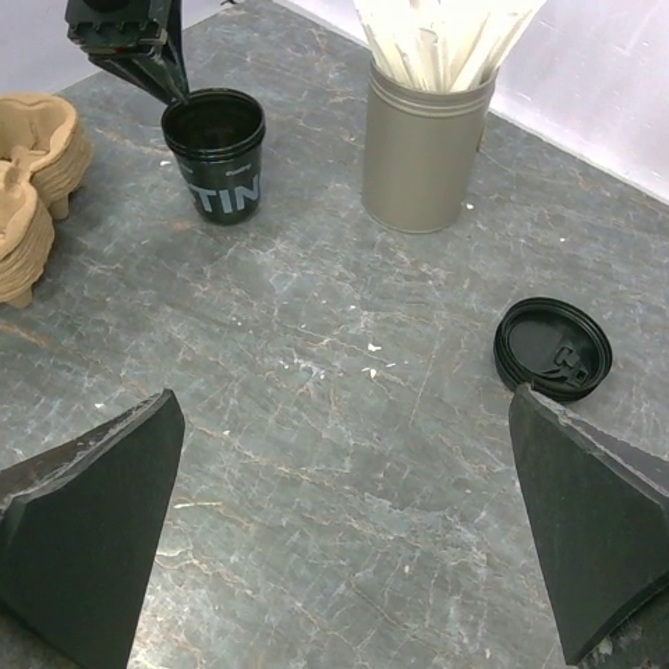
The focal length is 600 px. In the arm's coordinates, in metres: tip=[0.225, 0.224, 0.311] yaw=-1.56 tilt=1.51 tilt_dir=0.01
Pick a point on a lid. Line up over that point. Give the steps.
Lid: pixel (552, 349)
Going straight down, the gripper lands at: (331, 628)
Gap right in the image: about 0.177 m
Gap up in the image: about 0.208 m
Image right, in the arm's axes = (cos(yaw), sin(yaw)) = (cos(-1.56), sin(-1.56)) = (0.011, -1.000)
Image up, in the arm's axes = (-sin(yaw), cos(yaw)) = (1.000, 0.011)
Move = gap right * image right + gap up * image up = 0.177 * (0.011, -1.000) + 0.208 * (1.000, 0.011) = (0.210, -0.175) m
Target = tip + move = (0.225, 0.224) + (0.210, -0.175) = (0.435, 0.049) m
Length of the move = sqrt(0.210^2 + (-0.175)^2) = 0.273 m
Already lined up (within 0.02 m)? 0.273 >= 0.02, so no
